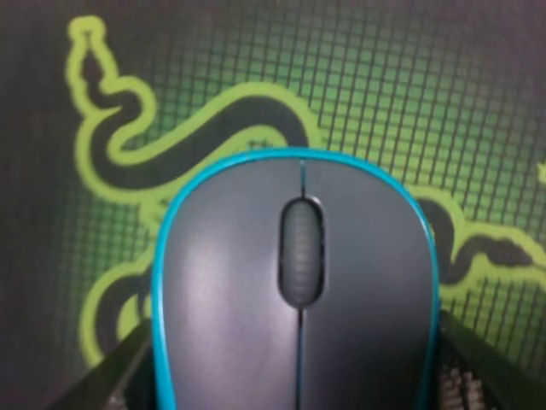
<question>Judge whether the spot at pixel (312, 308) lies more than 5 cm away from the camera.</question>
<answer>yes</answer>
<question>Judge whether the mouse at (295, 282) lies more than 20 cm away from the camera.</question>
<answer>no</answer>
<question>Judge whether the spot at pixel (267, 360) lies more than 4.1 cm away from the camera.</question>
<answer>yes</answer>
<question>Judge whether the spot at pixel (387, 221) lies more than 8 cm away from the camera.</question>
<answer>yes</answer>
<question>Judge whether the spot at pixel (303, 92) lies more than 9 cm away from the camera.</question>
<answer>yes</answer>
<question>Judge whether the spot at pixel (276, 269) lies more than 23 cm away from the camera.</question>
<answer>no</answer>
